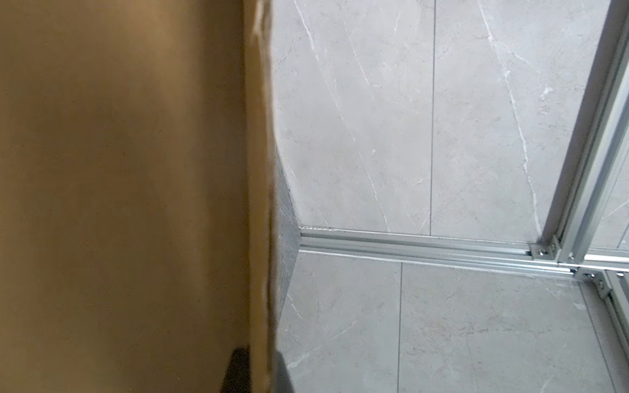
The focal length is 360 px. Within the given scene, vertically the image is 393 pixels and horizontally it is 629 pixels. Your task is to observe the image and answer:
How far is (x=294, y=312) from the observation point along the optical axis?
652 mm

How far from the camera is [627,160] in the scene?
509 millimetres

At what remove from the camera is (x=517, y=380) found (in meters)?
0.553

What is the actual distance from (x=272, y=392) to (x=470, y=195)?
57.9 centimetres

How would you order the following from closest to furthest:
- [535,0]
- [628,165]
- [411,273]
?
[535,0]
[628,165]
[411,273]

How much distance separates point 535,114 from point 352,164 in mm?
247

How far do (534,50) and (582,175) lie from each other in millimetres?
178

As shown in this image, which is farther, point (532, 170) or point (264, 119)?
point (532, 170)

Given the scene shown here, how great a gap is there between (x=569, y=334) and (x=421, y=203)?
0.252m

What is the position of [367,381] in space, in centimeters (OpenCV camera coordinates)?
(7.1, 25.3, 57.2)

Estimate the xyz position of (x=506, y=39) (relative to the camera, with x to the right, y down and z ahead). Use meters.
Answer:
(0.214, -0.170, 0.431)

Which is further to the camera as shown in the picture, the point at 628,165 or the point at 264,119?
the point at 628,165

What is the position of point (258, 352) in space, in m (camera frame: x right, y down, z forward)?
(-0.013, 0.031, 0.080)

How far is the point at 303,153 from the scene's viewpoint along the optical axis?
23.64 inches

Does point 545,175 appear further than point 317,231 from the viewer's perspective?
No

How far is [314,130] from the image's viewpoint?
56.4cm

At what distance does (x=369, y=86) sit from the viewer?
0.497 meters

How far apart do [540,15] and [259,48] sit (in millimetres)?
453

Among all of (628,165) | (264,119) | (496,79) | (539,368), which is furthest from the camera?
(539,368)

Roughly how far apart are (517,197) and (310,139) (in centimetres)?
31.7

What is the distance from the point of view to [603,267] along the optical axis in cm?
61.1

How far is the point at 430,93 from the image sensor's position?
492 mm

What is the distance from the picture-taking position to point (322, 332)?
62.5cm
